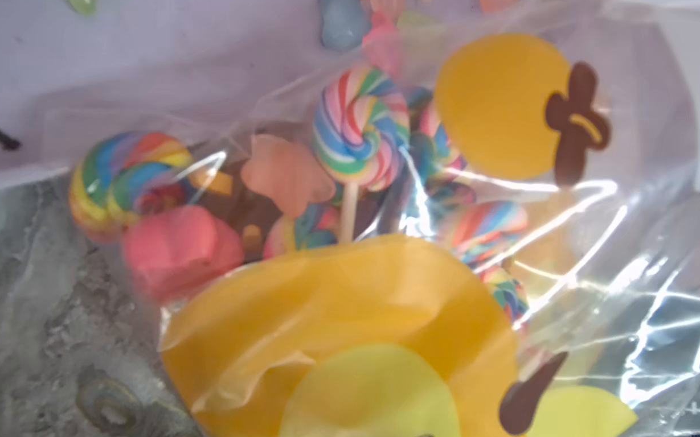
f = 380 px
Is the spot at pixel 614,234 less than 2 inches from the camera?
no
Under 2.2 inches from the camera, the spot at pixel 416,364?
no
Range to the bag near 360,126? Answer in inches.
3.1
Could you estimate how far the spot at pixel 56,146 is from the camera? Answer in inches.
3.1
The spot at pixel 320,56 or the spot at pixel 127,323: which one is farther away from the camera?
spot at pixel 320,56
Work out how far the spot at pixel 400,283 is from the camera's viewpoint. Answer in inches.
3.1
